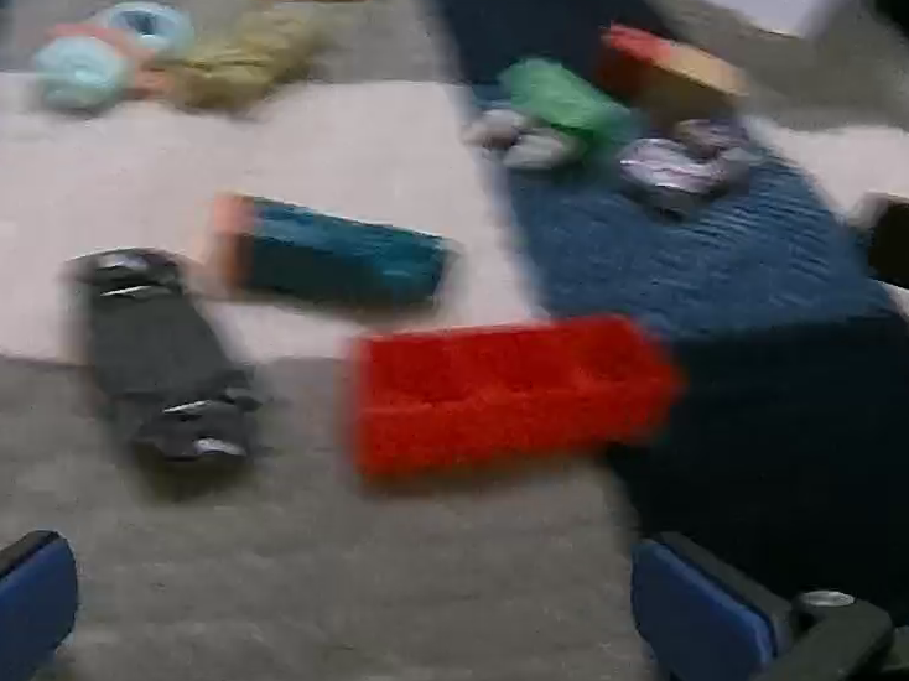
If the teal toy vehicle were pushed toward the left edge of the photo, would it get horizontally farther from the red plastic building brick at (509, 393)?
yes
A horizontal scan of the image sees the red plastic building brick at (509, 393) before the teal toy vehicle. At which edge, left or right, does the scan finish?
left
